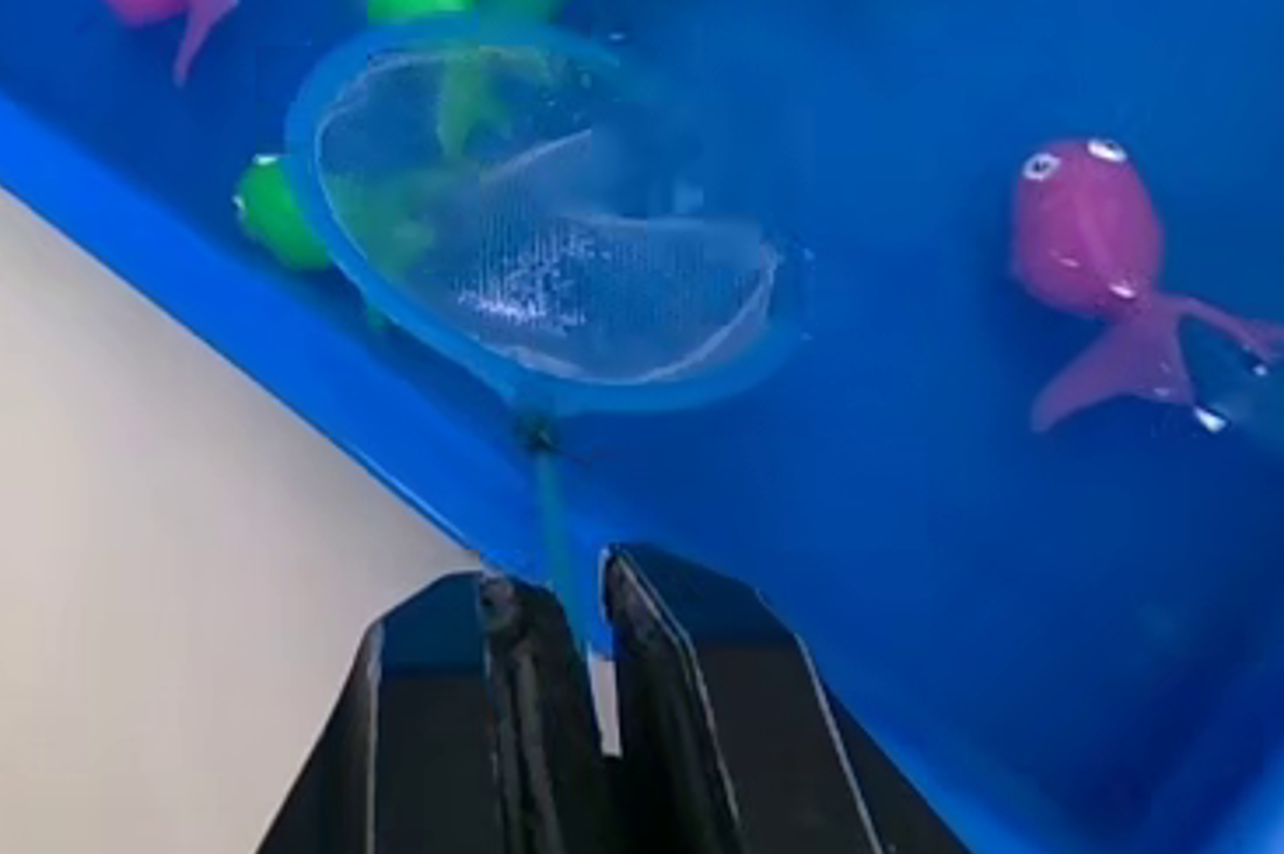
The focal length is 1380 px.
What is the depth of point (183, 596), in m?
0.242
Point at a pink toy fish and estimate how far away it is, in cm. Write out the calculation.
Pixel: (1089, 232)
Endpoints: (1129, 154), (1171, 402)
Size in the image = √((1171 − 1129)² + (402 − 154)²) = 252 px
Real size ≈ 3.3 cm
Distance from the camera = focal length × real size / size in the image = 1380 × 3.3 / 252 = 18.1 cm
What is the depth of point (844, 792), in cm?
6.6
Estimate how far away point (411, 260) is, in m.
0.171
